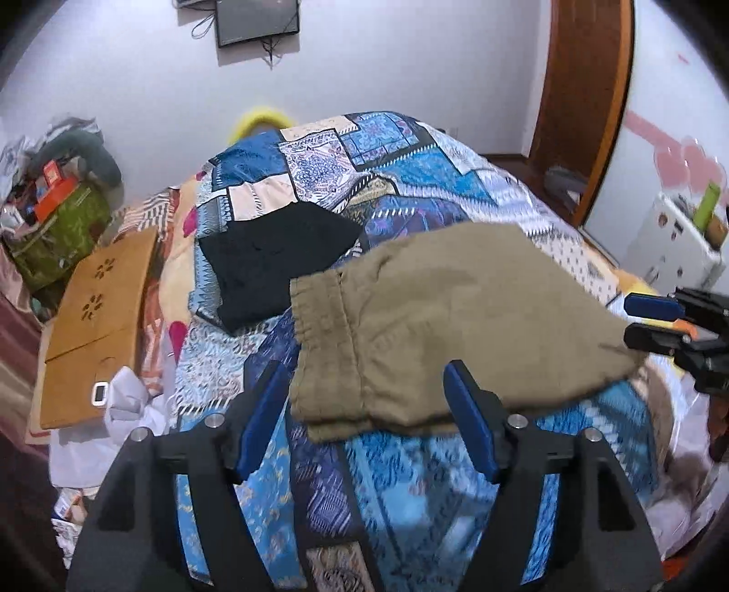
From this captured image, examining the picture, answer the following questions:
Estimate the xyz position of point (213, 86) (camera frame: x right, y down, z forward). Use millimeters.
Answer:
(-765, -1037, 952)

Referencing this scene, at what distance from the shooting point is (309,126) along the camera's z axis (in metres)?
0.72

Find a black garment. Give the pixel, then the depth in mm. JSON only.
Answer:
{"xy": [278, 269], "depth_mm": 447}

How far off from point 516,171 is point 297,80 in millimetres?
1778

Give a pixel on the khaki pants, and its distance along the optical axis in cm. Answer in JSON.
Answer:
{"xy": [456, 328], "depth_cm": 21.8}

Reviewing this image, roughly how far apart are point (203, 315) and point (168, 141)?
135.9cm

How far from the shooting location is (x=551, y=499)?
4.69 inches

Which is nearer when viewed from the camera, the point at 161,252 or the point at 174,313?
the point at 174,313

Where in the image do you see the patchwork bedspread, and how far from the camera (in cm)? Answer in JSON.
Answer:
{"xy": [410, 182], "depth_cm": 47.8}

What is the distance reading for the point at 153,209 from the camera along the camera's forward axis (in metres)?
0.70

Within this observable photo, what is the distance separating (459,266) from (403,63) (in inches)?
64.42

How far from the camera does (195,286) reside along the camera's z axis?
1.336 ft

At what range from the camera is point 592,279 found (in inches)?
15.12

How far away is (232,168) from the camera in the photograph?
0.61m

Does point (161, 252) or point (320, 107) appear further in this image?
point (320, 107)

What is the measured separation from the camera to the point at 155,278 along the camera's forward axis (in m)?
0.51

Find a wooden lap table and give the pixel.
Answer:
(91, 319)

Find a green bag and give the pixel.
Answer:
[59,237]

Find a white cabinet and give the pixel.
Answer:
(675, 242)

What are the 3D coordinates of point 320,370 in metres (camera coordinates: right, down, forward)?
(-0.035, 0.059, 0.211)

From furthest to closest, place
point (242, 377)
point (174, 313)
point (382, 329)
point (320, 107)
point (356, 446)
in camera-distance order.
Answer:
point (320, 107), point (174, 313), point (242, 377), point (382, 329), point (356, 446)

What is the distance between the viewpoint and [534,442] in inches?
2.48

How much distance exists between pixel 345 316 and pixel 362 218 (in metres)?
0.28
